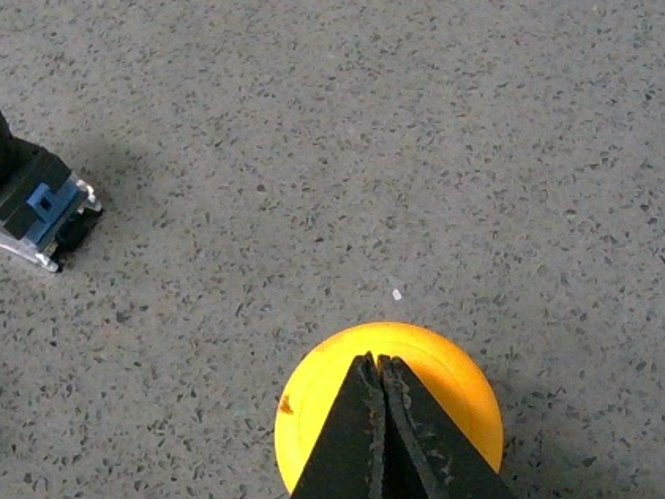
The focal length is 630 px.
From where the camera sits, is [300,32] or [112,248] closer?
[112,248]

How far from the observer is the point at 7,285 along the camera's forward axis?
0.22 m

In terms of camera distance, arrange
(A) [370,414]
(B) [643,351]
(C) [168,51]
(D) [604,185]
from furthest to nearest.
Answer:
(C) [168,51] > (D) [604,185] > (B) [643,351] > (A) [370,414]

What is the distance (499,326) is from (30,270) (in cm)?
16.1

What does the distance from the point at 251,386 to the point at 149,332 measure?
0.04 m

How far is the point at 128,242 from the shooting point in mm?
223

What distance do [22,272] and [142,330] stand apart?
0.175 feet

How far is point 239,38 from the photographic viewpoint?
0.27m

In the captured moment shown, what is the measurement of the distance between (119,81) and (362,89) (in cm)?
10.5

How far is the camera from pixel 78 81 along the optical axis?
0.27 m

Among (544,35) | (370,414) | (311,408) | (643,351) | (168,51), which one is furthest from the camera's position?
(168,51)

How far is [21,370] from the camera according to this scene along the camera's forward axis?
203mm

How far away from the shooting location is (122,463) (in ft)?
0.61

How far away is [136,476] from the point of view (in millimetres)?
184

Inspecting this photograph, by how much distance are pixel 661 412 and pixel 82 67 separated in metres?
0.25

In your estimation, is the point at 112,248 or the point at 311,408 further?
the point at 112,248

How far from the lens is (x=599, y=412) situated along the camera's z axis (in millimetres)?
178

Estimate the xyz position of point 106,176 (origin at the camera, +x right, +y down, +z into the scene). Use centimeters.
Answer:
(-8.8, -2.9, 23.9)

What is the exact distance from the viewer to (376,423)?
0.267ft

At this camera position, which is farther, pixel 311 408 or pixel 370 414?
pixel 311 408

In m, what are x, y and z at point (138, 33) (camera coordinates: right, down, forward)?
(-0.088, -0.097, 0.277)

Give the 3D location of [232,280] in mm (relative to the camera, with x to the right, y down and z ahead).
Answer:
(-34, 10, 212)

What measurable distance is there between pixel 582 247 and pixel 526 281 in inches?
0.85
